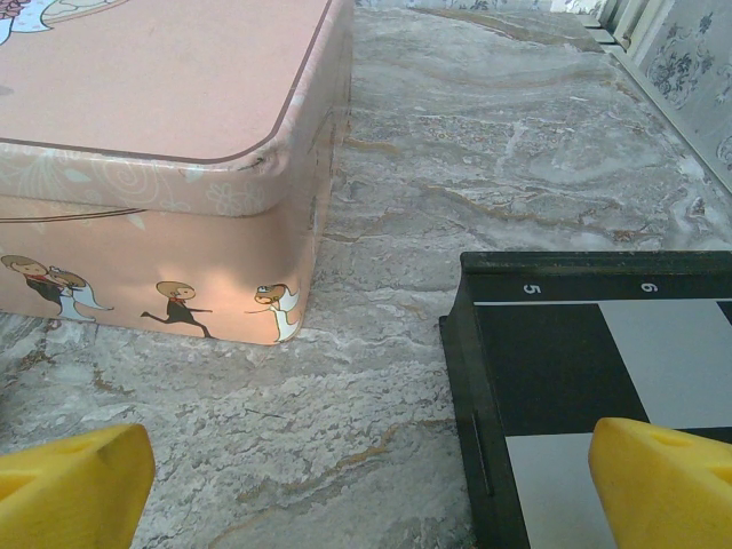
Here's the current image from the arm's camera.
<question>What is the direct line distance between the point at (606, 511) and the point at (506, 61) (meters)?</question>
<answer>0.307 m</answer>
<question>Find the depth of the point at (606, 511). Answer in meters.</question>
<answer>0.090 m</answer>
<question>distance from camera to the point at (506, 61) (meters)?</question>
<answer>0.316 m</answer>
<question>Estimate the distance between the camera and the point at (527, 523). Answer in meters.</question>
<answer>0.100 m</answer>
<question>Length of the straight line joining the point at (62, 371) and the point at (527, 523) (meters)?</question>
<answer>0.158 m</answer>
